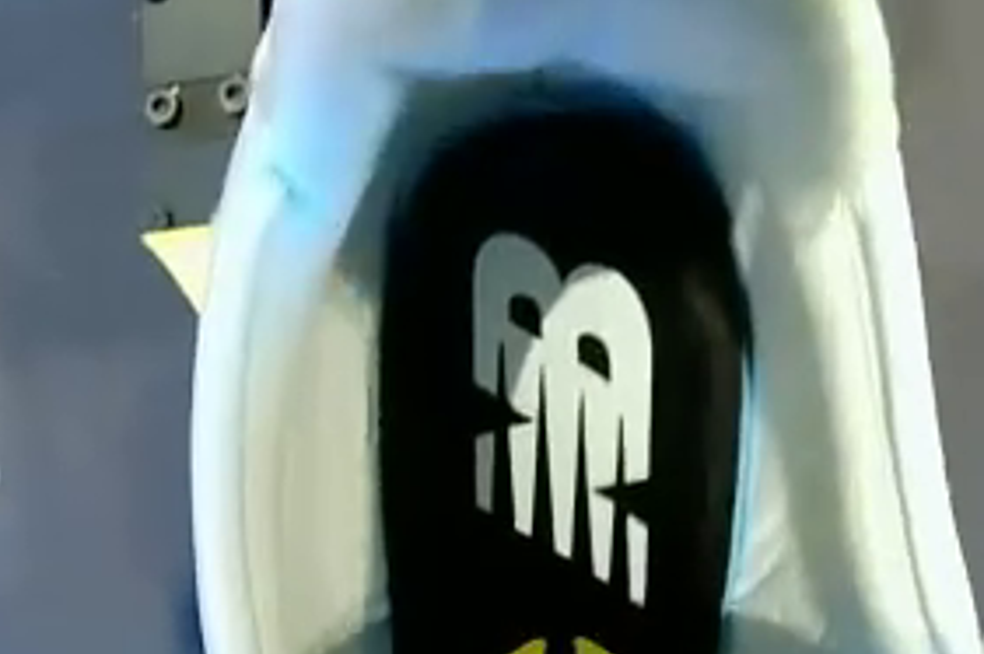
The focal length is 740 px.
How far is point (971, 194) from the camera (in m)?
0.164
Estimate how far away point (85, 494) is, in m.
0.146
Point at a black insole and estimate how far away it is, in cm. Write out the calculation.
Position in the image: (565, 309)
Edge pixels: (379, 410), (740, 410)
Size in pixels = 740 - 379 = 361 px
Physical size ≈ 5.6 cm
Distance from the camera = focal length · physical size / size in pixels = 740 · 5.6 / 361 = 11.5 cm
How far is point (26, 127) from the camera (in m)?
0.140
